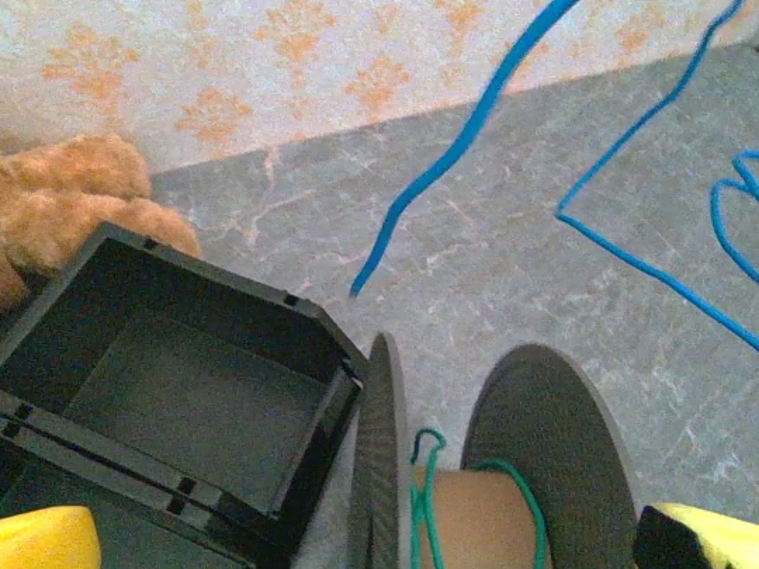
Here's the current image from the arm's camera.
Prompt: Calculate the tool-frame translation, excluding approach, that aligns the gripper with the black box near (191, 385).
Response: left: 110 millimeters, then down: 118 millimeters

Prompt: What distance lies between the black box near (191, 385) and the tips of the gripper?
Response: 288 millimeters

